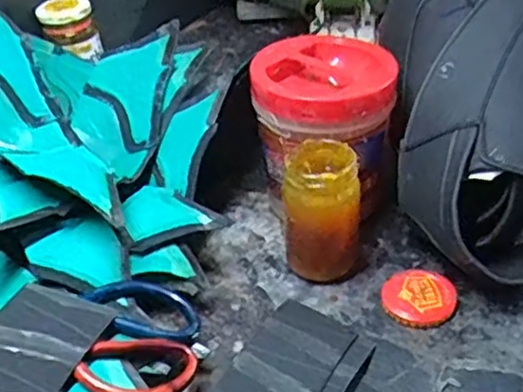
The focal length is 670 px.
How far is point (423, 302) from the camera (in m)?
0.536
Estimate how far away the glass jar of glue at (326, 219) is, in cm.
54.5
